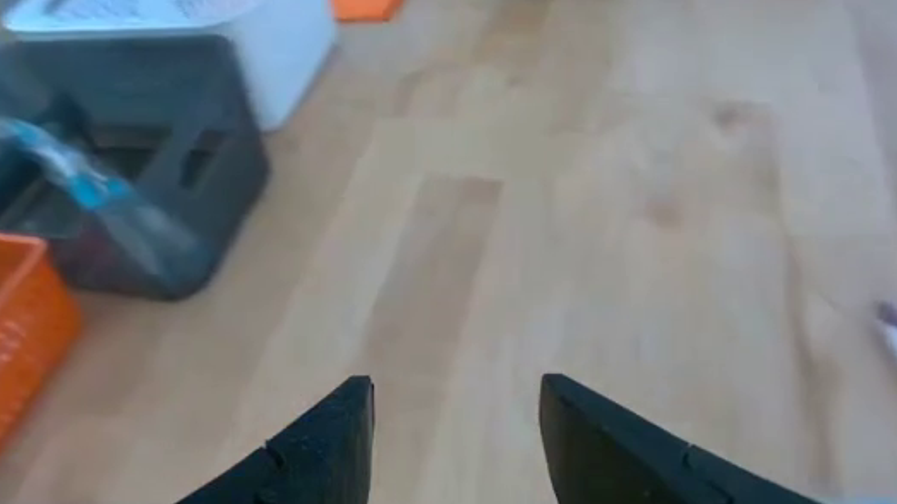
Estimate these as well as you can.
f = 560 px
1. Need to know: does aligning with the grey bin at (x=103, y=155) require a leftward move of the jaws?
yes
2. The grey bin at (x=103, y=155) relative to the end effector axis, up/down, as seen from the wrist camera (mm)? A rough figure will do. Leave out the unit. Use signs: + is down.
-14
